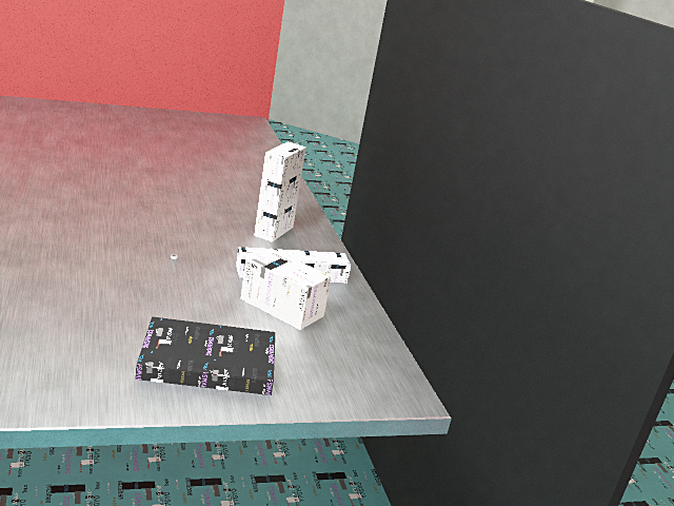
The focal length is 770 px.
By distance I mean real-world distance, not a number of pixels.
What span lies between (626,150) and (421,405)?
19.98 inches

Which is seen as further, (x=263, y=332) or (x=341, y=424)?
(x=263, y=332)

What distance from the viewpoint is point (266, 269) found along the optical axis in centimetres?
118.6

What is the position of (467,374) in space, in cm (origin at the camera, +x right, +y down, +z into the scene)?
(27.6, 25.9, 165.0)

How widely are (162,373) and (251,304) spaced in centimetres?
25.8

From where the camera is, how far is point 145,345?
3.389 feet

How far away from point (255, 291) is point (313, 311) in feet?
0.32

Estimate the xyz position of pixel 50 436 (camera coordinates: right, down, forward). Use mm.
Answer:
(-338, 217, 892)

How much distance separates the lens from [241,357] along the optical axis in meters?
1.05

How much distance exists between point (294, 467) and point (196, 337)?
1112 mm

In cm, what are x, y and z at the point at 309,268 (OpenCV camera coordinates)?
(-4.4, 2.4, 121.3)

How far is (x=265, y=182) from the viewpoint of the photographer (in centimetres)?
141.2

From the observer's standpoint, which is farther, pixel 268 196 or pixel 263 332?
pixel 268 196

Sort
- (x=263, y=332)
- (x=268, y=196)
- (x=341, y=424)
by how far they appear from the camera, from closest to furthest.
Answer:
(x=341, y=424)
(x=263, y=332)
(x=268, y=196)

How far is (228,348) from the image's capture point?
1061 mm

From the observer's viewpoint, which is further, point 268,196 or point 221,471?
point 221,471

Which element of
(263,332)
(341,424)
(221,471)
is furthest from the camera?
(221,471)

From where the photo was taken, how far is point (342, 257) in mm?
1357

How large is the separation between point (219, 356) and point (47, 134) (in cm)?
98.9

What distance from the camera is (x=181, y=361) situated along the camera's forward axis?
3.330 ft

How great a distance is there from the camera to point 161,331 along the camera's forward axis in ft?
3.51

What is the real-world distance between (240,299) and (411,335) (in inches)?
30.95

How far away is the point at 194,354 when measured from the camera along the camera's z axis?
1033mm
